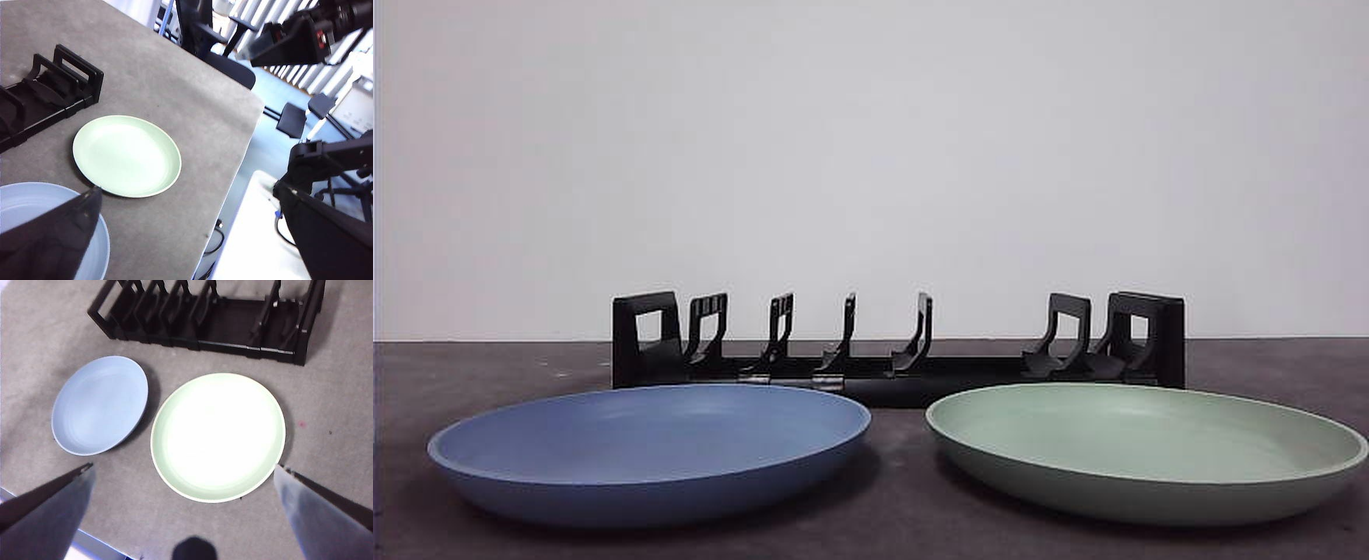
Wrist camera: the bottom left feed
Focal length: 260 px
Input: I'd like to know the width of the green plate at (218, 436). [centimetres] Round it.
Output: 20
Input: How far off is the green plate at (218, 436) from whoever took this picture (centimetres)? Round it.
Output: 40
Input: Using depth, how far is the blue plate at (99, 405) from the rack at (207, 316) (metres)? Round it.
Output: 0.26
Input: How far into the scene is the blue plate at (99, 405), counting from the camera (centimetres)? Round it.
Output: 50
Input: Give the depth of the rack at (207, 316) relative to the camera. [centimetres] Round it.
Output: 49
